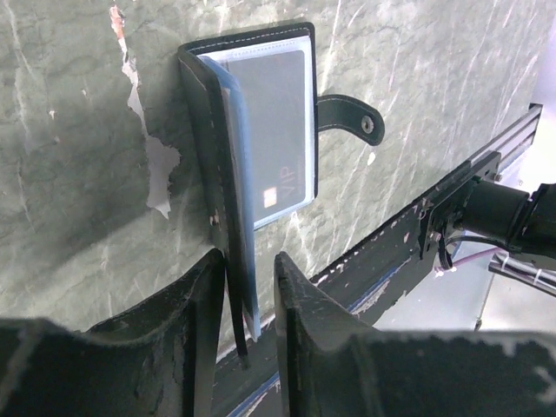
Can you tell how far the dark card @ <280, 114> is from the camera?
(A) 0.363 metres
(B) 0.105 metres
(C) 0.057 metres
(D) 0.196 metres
D
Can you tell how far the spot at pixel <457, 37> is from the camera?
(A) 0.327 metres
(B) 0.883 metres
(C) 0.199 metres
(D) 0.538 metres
A
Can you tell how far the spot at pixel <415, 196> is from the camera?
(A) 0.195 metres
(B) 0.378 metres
B
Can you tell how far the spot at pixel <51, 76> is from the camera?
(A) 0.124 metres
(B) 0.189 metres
A
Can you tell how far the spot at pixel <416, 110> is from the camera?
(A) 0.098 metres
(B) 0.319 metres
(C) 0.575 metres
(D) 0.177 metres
B
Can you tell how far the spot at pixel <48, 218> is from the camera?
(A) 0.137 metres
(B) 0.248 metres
A
